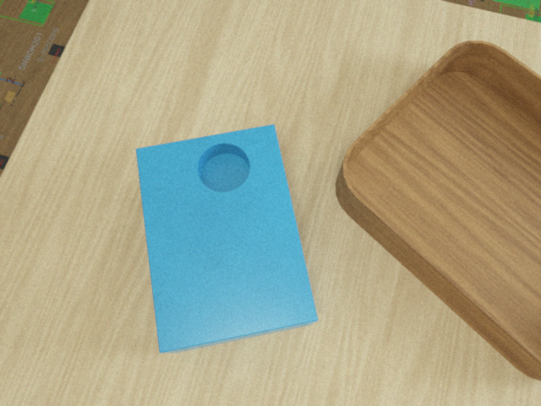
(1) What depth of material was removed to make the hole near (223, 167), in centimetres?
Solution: 1.4
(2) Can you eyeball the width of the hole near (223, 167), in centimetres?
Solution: 2.9
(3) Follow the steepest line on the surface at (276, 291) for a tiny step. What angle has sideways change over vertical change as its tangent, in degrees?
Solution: 90
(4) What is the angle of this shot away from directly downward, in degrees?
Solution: 18
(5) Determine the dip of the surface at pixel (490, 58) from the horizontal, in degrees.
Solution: 90
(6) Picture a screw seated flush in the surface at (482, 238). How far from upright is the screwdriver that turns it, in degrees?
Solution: 0
